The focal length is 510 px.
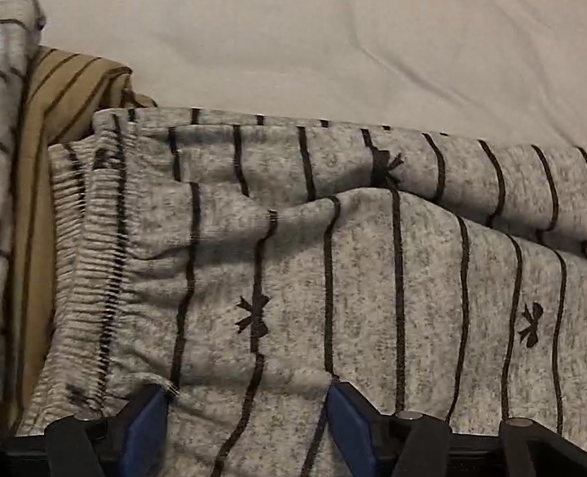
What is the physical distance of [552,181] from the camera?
0.648ft

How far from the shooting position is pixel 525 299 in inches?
7.25

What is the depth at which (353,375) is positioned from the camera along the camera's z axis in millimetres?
163

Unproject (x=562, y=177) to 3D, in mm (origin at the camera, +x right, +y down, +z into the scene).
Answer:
(119, -28, 200)

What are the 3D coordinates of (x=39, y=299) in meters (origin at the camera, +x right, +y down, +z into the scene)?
(-0.086, 0.020, 0.156)

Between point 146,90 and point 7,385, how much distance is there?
0.556 ft

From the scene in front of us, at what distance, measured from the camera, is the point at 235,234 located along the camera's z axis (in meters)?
0.173

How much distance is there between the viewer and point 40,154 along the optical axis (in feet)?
0.562

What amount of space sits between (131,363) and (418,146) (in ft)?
0.443

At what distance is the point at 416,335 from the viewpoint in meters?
0.169

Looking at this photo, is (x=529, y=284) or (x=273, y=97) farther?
(x=273, y=97)

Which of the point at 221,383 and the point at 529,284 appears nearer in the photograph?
the point at 221,383

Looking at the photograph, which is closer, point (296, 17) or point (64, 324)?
point (64, 324)

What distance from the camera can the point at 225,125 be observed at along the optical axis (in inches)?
7.70

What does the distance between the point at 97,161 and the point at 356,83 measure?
15.1 cm

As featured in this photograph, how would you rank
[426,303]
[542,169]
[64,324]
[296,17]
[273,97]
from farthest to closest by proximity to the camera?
[296,17] → [273,97] → [542,169] → [426,303] → [64,324]

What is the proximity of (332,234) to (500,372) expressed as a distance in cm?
8.3

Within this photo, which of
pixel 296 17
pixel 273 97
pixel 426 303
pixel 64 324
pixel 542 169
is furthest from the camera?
pixel 296 17

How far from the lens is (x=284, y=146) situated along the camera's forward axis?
0.636 feet

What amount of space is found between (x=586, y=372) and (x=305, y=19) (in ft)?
0.809

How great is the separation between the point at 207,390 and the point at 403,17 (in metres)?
0.263

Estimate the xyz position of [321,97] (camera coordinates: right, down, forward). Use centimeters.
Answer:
(1.6, -7.4, 25.8)

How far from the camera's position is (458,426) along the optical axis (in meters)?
0.163
